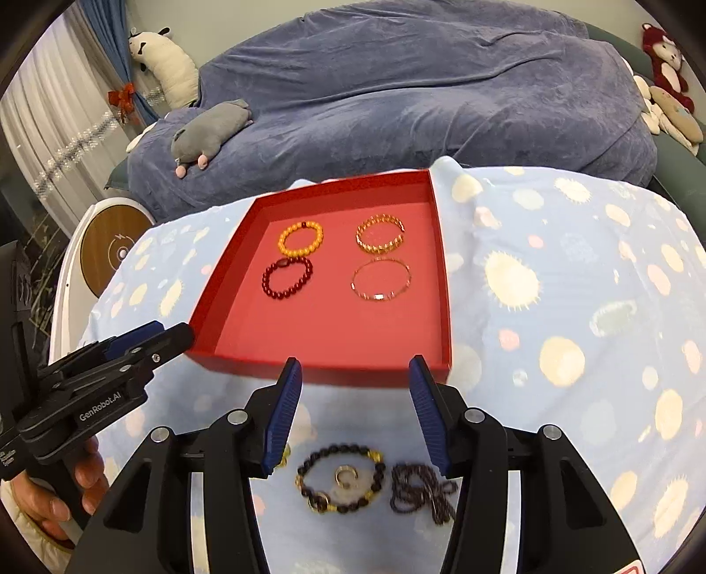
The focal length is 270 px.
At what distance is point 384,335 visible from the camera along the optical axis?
0.773 ft

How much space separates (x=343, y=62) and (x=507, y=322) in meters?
1.193

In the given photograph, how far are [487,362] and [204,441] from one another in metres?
0.198

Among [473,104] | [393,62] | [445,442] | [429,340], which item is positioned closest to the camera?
[445,442]

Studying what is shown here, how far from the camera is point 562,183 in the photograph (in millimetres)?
298

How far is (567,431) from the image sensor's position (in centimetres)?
14.4

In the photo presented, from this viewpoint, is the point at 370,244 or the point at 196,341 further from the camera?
the point at 370,244

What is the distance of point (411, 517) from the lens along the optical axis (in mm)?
144

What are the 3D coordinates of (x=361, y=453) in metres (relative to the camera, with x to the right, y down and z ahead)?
(0.005, 0.116, 0.181)

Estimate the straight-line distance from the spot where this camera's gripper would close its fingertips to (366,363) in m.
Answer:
0.098

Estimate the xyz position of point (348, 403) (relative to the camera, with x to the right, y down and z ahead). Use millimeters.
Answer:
(-5, 85, 207)

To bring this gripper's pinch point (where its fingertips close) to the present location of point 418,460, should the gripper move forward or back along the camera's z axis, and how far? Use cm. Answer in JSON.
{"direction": "forward", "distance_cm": 3.9}

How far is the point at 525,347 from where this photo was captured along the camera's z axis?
194 millimetres

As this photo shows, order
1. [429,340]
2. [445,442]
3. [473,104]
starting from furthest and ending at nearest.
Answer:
1. [473,104]
2. [429,340]
3. [445,442]

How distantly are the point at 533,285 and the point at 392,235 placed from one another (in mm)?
165

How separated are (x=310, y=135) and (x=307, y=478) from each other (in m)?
0.881

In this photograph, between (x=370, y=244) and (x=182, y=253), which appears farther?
(x=182, y=253)

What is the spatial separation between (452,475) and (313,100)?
129.6 cm

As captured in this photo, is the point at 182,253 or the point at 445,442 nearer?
the point at 445,442

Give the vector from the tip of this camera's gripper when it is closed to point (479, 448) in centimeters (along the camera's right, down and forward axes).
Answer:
(3.2, 0.4, -6.9)

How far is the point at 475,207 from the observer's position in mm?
279

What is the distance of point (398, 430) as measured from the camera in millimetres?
185

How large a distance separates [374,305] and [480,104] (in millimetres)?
824

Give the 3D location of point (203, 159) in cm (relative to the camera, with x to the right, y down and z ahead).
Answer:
(-58.3, -53.3, 84.3)

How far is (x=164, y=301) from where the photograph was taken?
351mm

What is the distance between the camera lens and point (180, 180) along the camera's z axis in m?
0.903

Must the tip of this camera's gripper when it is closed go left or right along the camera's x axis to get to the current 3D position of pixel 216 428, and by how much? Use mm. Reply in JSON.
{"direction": "left", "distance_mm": 42}
